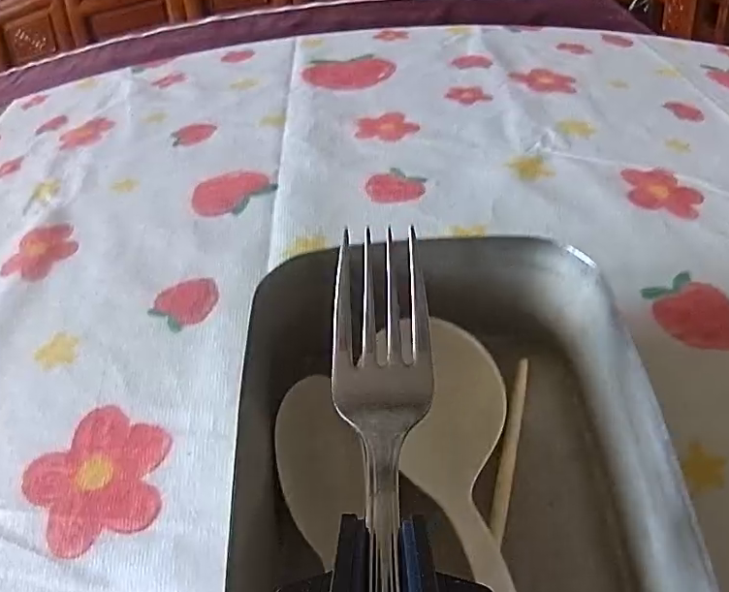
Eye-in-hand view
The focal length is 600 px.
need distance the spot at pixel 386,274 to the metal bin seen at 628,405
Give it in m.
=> 0.087 m.
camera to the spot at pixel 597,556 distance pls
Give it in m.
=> 0.176 m.
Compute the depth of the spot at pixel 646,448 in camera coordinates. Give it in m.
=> 0.159 m.
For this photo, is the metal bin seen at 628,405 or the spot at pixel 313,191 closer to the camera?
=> The metal bin seen at 628,405.
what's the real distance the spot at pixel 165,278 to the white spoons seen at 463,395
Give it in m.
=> 0.176 m.
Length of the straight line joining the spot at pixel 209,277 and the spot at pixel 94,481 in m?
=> 0.122 m.
